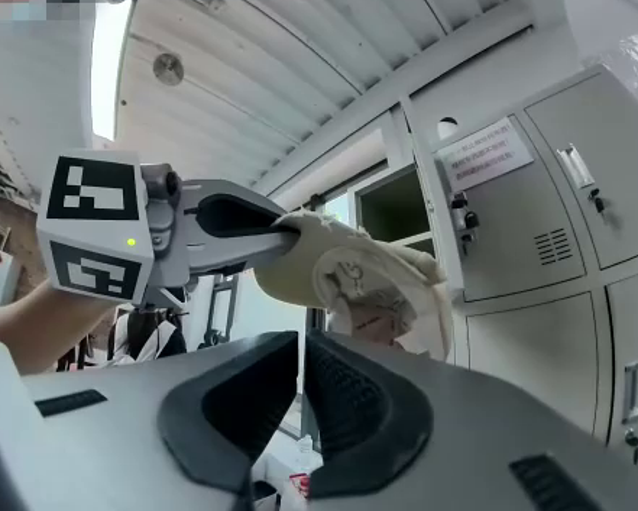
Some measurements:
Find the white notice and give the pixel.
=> <488, 155>
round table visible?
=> nope
